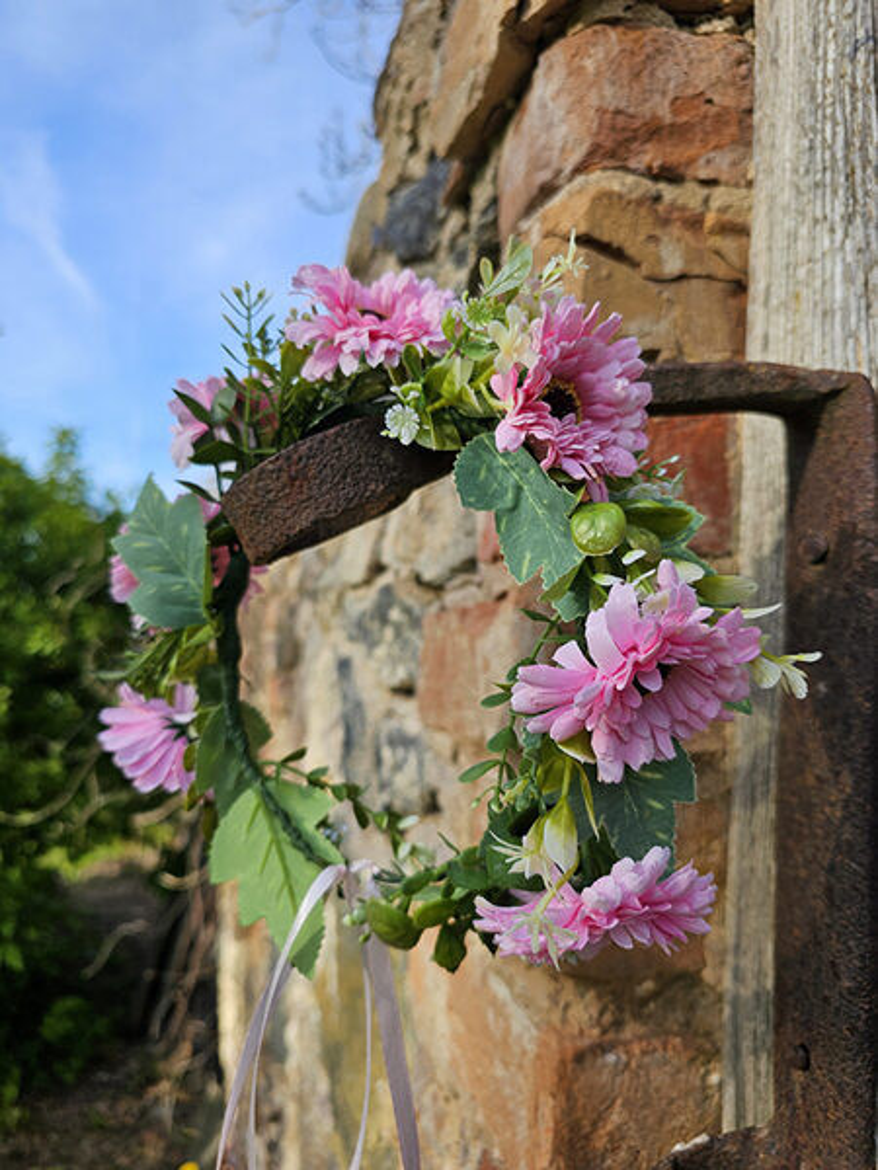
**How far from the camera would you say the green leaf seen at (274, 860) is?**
~487 millimetres

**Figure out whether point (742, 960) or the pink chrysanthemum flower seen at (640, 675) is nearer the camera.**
the pink chrysanthemum flower seen at (640, 675)

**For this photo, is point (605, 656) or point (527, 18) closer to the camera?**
point (605, 656)

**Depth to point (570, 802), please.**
~401 millimetres

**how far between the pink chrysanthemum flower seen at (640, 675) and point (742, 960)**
~169 millimetres

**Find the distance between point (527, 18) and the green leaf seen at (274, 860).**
~328 millimetres

